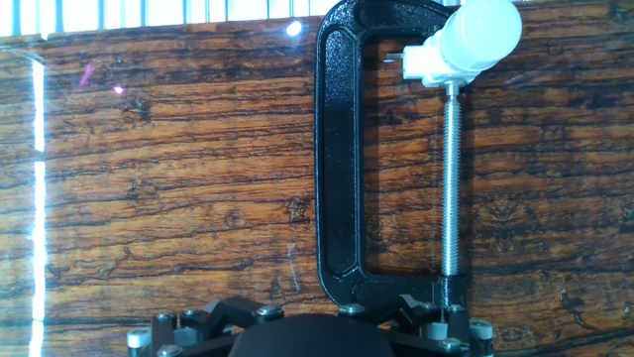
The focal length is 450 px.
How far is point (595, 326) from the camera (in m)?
0.427
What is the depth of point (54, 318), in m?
0.414
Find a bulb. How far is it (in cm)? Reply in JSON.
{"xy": [480, 34], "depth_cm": 31.4}
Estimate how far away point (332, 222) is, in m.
0.413
